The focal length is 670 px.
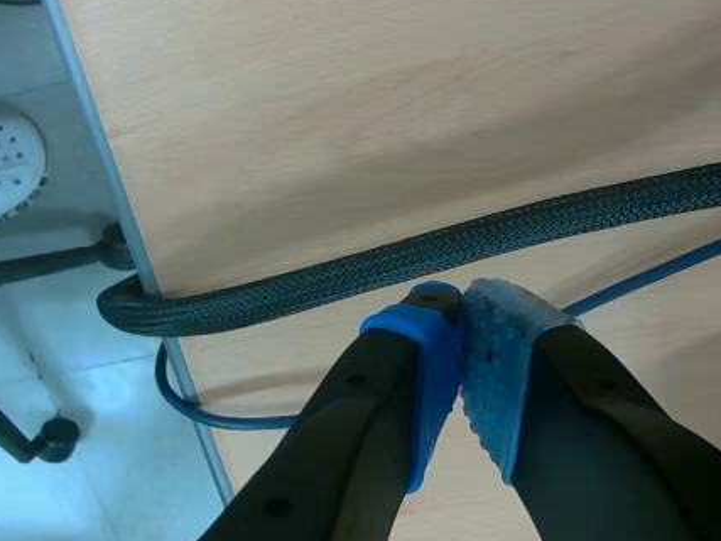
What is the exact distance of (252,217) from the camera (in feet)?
0.843

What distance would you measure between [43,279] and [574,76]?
101.8 centimetres

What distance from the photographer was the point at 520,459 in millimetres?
109

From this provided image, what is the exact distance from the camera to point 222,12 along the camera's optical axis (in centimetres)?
23.2

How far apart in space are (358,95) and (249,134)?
1.68 inches

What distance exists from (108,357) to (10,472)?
1.096 ft

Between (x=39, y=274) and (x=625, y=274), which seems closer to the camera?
(x=625, y=274)

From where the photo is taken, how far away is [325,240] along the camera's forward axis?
0.259 metres

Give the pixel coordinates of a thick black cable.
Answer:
(532, 232)

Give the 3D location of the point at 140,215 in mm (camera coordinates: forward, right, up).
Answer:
(260, -84, 21)

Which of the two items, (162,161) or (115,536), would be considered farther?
(115,536)

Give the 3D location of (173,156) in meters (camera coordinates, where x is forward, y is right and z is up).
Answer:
(0.251, -0.069, 0.042)

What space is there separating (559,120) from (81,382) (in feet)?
3.560

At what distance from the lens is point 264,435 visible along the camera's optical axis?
29.2cm

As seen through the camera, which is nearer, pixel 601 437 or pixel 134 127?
pixel 601 437

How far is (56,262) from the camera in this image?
1018 millimetres

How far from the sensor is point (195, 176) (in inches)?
9.98

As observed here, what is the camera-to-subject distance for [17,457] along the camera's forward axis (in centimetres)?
111.3
